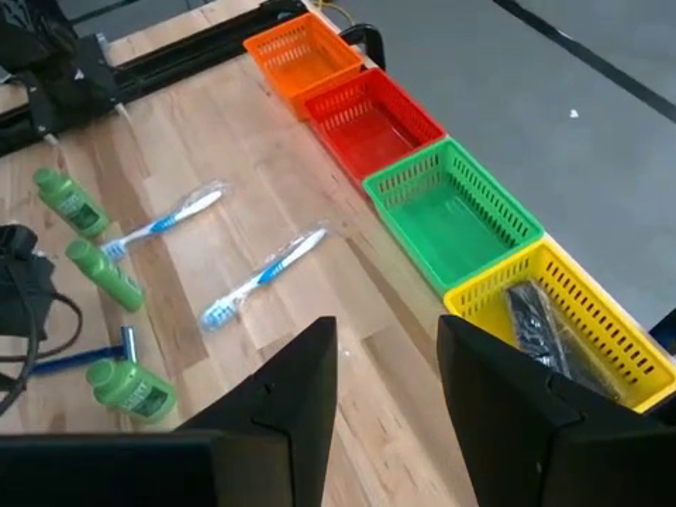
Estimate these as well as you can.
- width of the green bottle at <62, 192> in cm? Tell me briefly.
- 3.7 cm or so.
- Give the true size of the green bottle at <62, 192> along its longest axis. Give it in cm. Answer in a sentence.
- I'd say 9.5 cm.
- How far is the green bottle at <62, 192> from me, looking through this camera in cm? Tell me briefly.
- About 49.0 cm.
